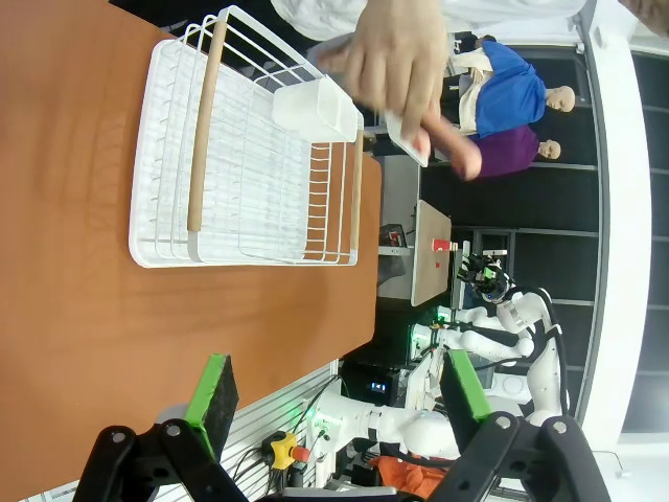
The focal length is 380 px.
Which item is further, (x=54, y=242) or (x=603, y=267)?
(x=603, y=267)

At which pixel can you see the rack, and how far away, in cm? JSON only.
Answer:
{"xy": [251, 179], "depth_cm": 64.4}

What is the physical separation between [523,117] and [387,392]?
7.075 feet

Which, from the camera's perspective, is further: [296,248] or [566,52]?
[566,52]

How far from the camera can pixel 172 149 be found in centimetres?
47.7

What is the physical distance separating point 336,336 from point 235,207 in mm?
510

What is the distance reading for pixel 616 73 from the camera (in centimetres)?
354.8

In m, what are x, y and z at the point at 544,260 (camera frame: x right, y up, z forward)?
(2.700, -0.049, 4.360)

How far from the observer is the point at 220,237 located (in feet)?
1.908

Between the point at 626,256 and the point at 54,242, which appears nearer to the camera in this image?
the point at 54,242

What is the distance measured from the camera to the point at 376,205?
122.1 centimetres

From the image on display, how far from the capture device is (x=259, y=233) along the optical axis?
67.5cm

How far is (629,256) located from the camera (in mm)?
3662

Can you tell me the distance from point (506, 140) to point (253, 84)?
257.6 centimetres

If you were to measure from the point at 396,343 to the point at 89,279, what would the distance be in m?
1.916

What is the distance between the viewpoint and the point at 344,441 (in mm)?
1057

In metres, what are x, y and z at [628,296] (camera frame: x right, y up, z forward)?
(3.624, -0.483, 3.642)

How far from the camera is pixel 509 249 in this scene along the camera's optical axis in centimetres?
457.2
